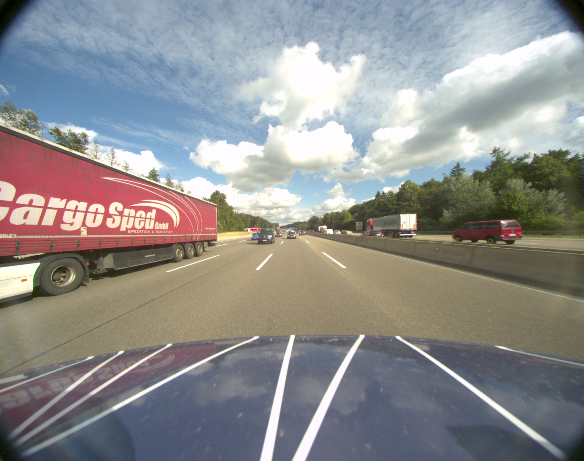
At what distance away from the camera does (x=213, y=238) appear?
16.1 meters

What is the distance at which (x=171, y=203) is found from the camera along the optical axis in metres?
10.7

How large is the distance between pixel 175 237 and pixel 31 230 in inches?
238

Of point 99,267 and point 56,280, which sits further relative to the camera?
point 99,267

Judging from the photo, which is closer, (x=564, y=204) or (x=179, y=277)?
(x=179, y=277)

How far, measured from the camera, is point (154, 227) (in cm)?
928

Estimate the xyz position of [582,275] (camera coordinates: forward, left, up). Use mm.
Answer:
(4591, -6477, -966)

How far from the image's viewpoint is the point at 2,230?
14.4 ft

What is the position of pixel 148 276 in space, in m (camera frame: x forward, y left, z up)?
(8.20, 5.78, -1.76)

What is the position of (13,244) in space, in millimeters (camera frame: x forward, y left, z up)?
(4556, 6203, -249)

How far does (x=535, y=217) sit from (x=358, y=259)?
128 ft

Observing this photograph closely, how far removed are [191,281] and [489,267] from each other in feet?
33.0

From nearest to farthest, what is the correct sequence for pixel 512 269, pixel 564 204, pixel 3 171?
pixel 3 171, pixel 512 269, pixel 564 204

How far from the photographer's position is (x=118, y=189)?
7365 millimetres

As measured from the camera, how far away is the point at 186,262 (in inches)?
472

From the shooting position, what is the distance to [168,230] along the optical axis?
34.0ft

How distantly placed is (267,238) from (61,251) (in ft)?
64.7

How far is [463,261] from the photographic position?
25.6ft

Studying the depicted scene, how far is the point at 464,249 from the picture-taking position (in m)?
7.80

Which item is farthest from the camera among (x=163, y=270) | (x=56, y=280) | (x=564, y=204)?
(x=564, y=204)

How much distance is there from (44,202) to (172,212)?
5.54 m

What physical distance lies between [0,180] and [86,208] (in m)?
1.85

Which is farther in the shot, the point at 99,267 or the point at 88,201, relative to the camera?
the point at 99,267
